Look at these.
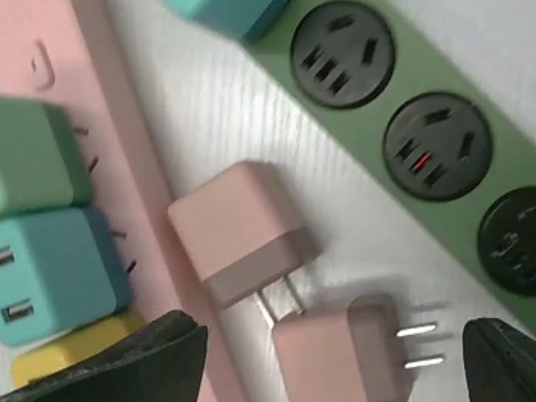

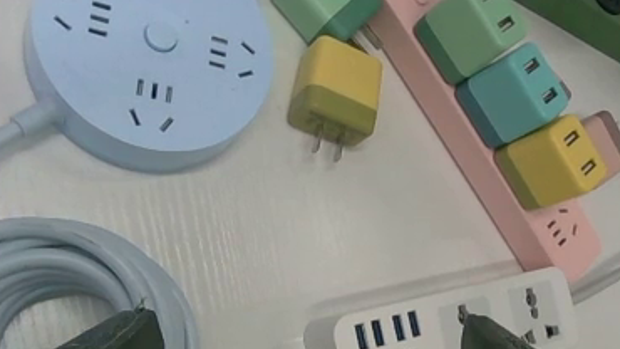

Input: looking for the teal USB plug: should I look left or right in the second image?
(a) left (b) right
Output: (b) right
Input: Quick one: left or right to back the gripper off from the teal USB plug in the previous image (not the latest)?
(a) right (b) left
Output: (a) right
